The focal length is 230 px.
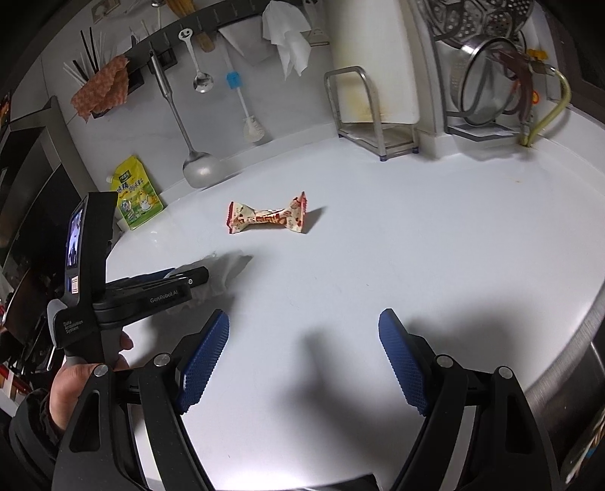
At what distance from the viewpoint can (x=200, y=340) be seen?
86 mm

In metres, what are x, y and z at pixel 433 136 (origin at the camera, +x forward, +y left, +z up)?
(0.301, -0.213, 0.200)

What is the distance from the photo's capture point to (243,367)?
0.16 meters

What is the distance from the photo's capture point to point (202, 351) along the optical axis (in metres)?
0.08

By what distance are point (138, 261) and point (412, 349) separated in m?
0.45

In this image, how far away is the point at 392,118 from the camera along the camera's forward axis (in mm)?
278

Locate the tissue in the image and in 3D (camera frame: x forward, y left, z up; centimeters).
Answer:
[227, 268], at (26.0, 8.8, -1.3)

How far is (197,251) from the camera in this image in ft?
1.02

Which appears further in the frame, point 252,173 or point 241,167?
point 241,167

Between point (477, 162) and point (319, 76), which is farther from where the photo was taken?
point (319, 76)

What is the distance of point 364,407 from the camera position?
0.12 meters

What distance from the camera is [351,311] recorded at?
0.579 ft

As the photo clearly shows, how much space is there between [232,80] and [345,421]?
0.58m

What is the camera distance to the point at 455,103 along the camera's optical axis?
0.793 feet

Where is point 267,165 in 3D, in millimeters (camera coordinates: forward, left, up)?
(487, 82, 205)

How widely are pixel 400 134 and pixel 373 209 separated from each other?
200 millimetres

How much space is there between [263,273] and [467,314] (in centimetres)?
19.3

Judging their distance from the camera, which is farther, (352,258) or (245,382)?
(352,258)
